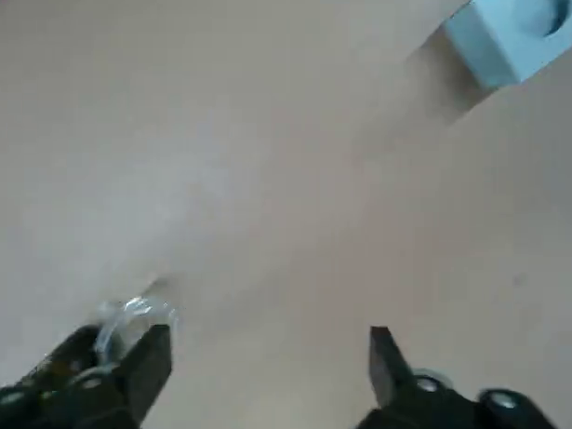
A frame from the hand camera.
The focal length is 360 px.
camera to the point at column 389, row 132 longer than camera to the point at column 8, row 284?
nope
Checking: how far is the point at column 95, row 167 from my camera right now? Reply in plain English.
Its depth is about 508 mm.
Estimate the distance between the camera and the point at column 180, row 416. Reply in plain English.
About 620 mm from the camera.
